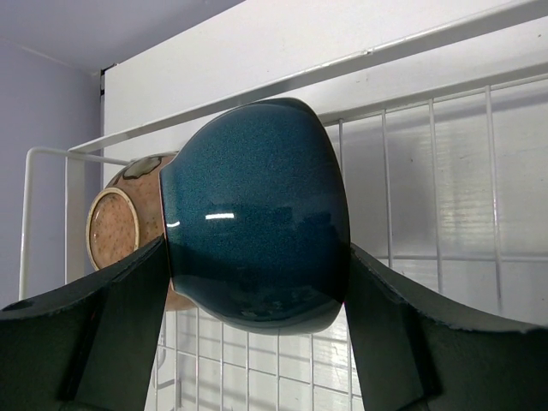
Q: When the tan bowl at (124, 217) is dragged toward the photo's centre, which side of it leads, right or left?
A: Right.
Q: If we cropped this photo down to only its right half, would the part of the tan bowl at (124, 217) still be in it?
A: No.
